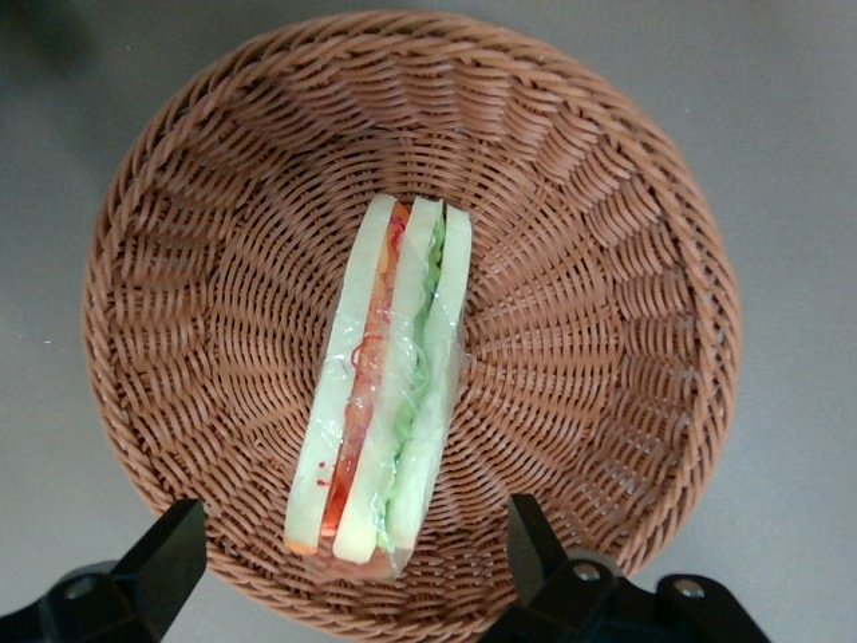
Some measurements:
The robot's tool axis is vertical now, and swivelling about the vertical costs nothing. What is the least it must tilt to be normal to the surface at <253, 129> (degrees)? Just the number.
60
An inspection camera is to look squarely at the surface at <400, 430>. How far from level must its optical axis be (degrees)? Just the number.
58
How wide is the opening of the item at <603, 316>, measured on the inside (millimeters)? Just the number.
274
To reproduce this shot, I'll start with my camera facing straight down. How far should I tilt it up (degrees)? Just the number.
15
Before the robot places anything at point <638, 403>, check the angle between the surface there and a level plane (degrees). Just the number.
65
